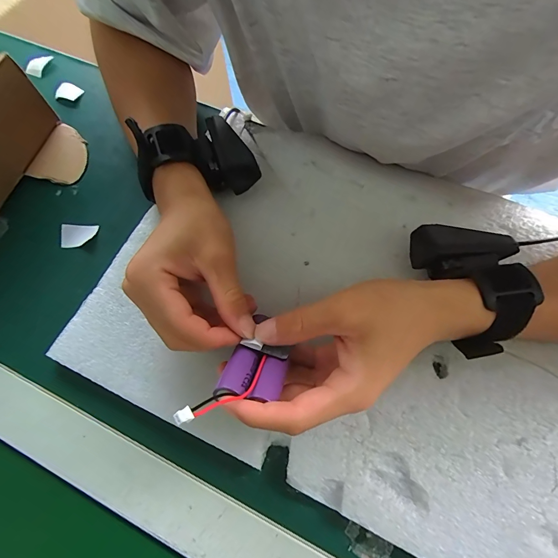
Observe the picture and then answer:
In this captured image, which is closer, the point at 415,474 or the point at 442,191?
the point at 415,474

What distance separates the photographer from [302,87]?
271 millimetres

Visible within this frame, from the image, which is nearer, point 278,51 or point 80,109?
point 278,51

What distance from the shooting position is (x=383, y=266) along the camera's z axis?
28.0 cm

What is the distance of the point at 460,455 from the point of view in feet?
0.745

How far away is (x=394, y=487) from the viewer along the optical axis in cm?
22.4

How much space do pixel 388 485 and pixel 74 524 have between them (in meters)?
0.539

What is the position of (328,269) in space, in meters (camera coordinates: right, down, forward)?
(0.041, -0.008, 0.280)

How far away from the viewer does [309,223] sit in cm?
29.2

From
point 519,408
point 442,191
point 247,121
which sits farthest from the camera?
point 247,121

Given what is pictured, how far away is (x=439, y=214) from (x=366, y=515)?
228 mm

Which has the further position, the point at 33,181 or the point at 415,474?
the point at 33,181

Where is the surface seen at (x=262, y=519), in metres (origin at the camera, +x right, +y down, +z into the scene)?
(-0.011, 0.158, 0.225)

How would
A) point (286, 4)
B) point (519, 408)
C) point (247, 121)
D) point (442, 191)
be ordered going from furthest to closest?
1. point (247, 121)
2. point (442, 191)
3. point (519, 408)
4. point (286, 4)

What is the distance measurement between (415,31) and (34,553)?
0.731m

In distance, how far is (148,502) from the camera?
0.753ft

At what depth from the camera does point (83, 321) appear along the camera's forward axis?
26.1cm

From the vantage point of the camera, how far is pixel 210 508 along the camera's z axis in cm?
22.7

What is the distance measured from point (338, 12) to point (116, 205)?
23.5cm

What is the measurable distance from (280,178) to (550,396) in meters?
0.264

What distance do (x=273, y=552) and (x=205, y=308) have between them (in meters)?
0.164

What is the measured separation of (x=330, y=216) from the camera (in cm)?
29.4

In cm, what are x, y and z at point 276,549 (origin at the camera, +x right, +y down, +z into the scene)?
(-0.2, 17.2, 21.8)
